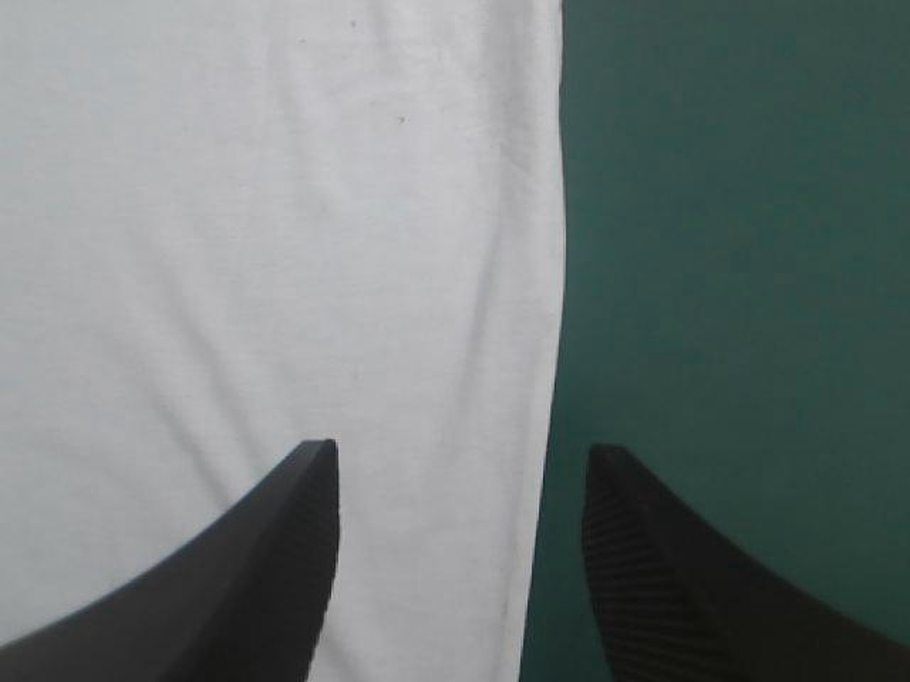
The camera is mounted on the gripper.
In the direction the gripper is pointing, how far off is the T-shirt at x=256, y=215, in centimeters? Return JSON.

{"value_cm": 22.4}

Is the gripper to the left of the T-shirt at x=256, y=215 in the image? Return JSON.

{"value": false}

